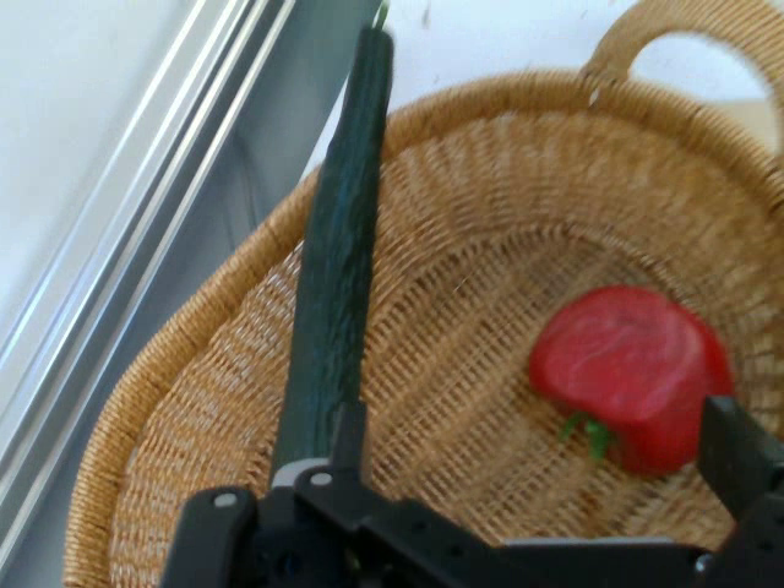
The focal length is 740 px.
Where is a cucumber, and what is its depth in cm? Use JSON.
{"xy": [337, 283], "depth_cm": 34.2}
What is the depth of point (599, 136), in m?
0.362
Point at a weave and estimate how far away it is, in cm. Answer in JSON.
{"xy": [490, 245], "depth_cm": 40.2}
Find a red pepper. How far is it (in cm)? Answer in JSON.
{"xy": [631, 386], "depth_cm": 29.2}
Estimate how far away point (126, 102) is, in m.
0.592
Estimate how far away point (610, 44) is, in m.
0.325
